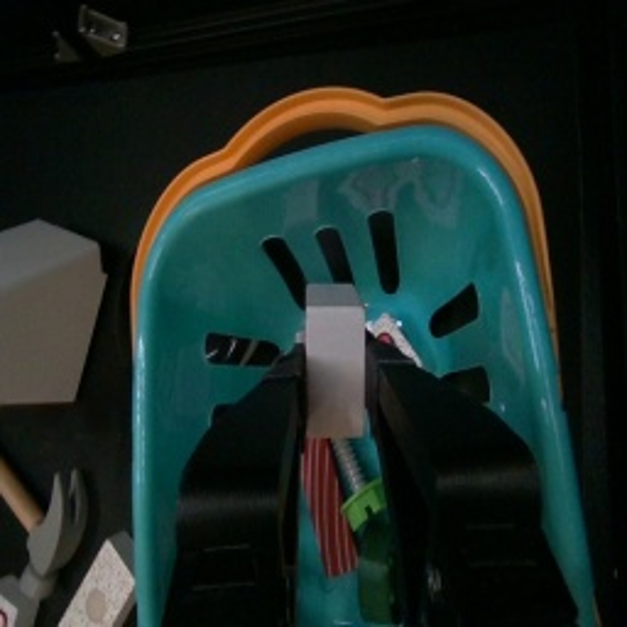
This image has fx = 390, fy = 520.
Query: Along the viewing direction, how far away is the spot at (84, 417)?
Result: about 32.6 centimeters
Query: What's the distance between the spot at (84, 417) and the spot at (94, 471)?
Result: about 3.6 centimeters
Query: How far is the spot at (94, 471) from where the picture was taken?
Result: about 31.8 centimeters
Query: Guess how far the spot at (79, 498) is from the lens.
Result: about 31.2 centimeters
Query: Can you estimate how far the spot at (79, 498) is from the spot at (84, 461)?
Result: about 2.2 centimeters
